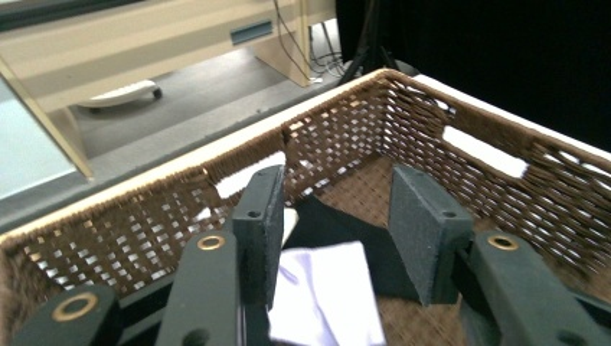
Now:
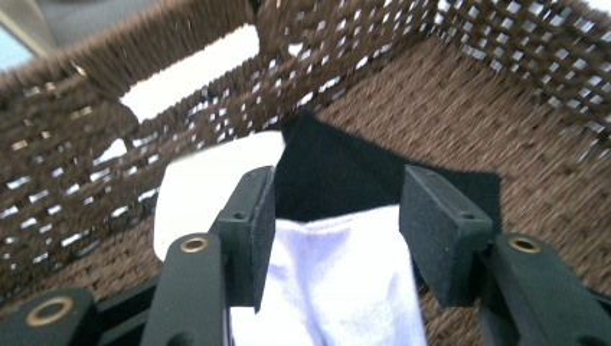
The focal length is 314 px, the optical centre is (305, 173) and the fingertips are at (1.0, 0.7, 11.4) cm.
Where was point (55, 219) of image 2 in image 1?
[163, 254]
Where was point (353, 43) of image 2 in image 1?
[336, 160]
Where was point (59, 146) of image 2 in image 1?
[181, 209]
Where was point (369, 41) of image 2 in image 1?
[346, 158]
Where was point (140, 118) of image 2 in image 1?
[221, 197]
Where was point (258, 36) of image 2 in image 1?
[285, 156]
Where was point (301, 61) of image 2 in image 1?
[307, 169]
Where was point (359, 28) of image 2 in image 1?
[339, 151]
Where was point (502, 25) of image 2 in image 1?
[418, 151]
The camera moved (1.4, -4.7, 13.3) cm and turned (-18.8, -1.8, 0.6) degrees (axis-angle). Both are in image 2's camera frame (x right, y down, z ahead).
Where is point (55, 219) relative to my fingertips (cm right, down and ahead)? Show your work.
Match in image 1: (163, 254)
Lens distortion: small
Corrected for the turn = (163, 254) rotated by (18.8, 1.8, -0.6) degrees = (179, 150)
Shift in x = 179 - 55 = 124 px
Pixels from centre = 179 - 305 = -126 px
Depth = (focal length × move right - pixels from centre × move ahead) / shift = (314 × 1.4 - (-126) × 13.3) / 124 = (439.6 - (-1675.8)) / 124 = 2115.4 / 124 = 17.1 cm
Right of the camera ≈ -13.8 cm
Down from the camera ≈ 2.6 cm
Offset = (right, down, depth) - fingertips = (-13.8, 2.6, 17.1) - (1.0, 0.7, 11.4) = (-14.8, 1.9, 5.7) cm
Is that point where the fingertips would close? no
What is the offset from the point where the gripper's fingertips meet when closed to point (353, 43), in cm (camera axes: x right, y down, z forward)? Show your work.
Match in image 1: (336, 160)
Lens distortion: small
Corrected for the turn = (336, 160) rotated by (18.8, 1.8, -0.6) degrees = (348, 51)
Shift in y = 51 - 43 = 8 px, too small to triangulate
Depth by eye ≈ 21.2 cm
Right of the camera = (x - centre x) × depth / focal length = (353 - 305) × 21.2 / 314 = 3.2 cm
Down from the camera = (y - centre y) × depth / focal length = (43 - 173) × 21.2 / 314 = -8.8 cm
Offset = (right, down, depth) - fingertips = (3.2, -8.8, 21.2) - (1.0, 0.7, 11.4) = (2.2, -9.5, 9.8) cm
Is that point where the fingertips would close? no
